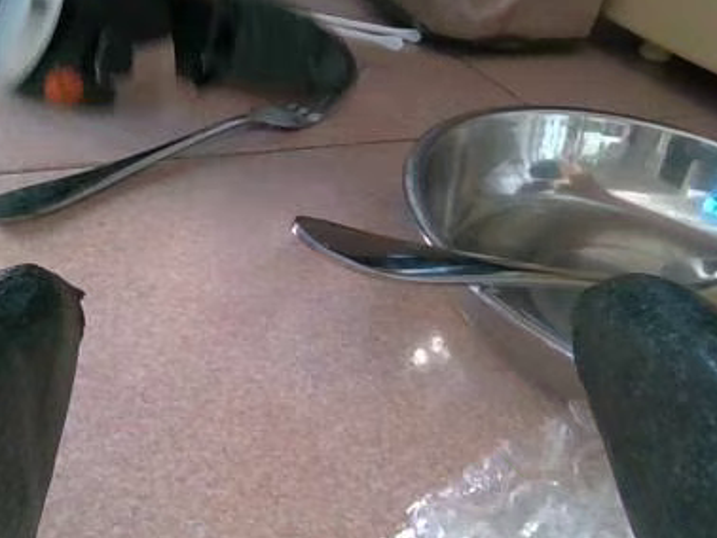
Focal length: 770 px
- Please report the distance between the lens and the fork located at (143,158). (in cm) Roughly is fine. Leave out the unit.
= 26
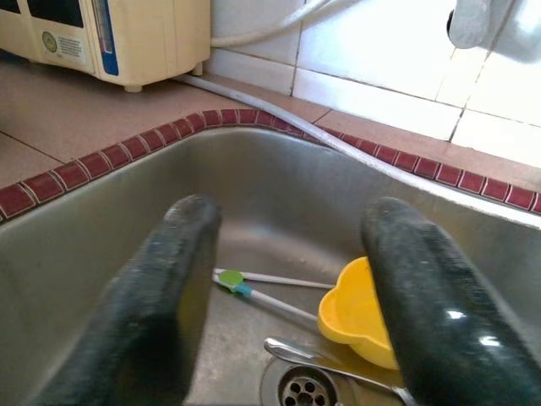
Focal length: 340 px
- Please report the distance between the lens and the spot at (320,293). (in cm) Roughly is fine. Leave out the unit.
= 36
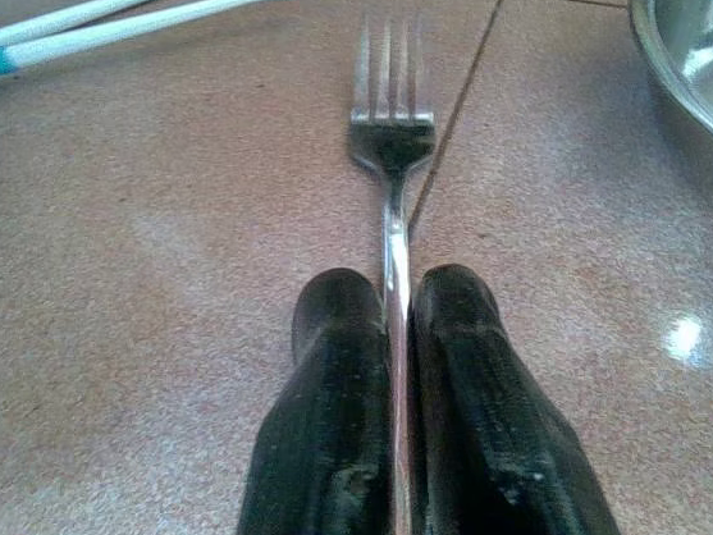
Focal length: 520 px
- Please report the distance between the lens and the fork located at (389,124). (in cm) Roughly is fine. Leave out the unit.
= 15
